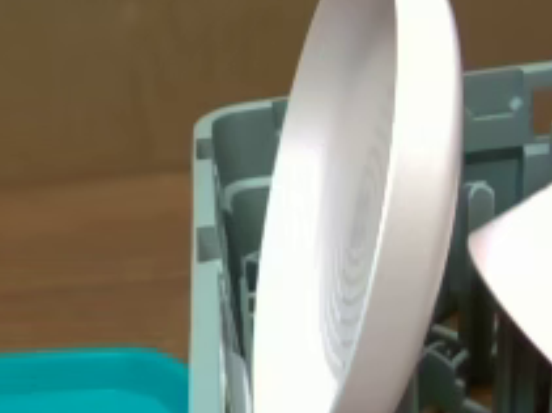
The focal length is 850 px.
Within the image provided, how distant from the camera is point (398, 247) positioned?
0.226 m

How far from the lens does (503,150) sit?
0.463 meters

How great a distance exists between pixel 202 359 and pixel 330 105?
0.151m

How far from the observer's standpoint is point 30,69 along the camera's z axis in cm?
60.2

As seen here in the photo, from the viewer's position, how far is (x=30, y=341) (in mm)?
449

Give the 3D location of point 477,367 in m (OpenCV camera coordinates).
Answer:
(0.085, 0.070, 0.392)

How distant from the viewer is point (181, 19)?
586 millimetres

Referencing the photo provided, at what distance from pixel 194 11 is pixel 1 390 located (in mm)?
299

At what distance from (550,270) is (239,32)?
35.5 cm

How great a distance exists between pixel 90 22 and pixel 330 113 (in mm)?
280

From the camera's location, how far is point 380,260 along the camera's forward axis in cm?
22.6

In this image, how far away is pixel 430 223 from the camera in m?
0.226

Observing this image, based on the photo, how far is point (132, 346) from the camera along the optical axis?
0.441 metres

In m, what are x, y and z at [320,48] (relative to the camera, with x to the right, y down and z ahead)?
(0.016, -0.065, 0.361)

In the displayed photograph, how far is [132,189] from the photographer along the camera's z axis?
2.020 ft

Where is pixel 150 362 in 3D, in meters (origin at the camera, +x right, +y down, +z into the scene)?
(-0.061, 0.074, 0.401)

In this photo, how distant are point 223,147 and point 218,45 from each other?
172 millimetres

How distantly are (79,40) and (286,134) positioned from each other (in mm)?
268
